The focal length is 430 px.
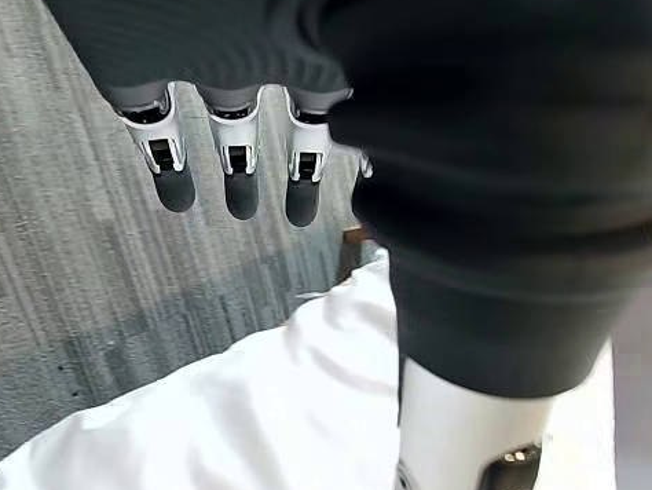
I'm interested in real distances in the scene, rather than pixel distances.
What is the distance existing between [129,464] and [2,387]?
1.032 ft

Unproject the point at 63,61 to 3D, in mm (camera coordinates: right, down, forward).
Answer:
(-328, -228, 546)

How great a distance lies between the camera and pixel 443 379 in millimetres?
62

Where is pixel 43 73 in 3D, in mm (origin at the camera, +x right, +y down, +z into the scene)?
(-340, -205, 522)

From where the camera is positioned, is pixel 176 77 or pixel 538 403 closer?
pixel 538 403

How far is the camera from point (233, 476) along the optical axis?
210mm

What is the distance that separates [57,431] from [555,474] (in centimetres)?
30.9

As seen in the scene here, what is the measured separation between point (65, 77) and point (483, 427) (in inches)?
25.22

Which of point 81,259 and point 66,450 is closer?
point 66,450

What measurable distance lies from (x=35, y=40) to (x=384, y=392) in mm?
567

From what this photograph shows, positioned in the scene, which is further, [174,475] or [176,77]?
[174,475]

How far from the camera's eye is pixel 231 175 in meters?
0.177

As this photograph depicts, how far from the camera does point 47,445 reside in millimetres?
248

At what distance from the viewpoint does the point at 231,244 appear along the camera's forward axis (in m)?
0.753

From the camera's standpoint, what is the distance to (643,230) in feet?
0.170

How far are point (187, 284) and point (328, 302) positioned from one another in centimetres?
30.2

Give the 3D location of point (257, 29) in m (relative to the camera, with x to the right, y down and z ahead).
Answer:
(-0.010, -0.031, 0.067)

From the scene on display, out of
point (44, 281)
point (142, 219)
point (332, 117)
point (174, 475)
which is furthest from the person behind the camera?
point (142, 219)

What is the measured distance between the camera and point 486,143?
1.87 inches

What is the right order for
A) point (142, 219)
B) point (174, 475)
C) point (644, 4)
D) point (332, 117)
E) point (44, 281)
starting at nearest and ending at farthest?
1. point (644, 4)
2. point (332, 117)
3. point (174, 475)
4. point (44, 281)
5. point (142, 219)

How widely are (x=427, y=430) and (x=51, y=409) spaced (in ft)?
1.788

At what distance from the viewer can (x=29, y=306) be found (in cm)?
46.5

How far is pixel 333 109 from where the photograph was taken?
0.207 ft
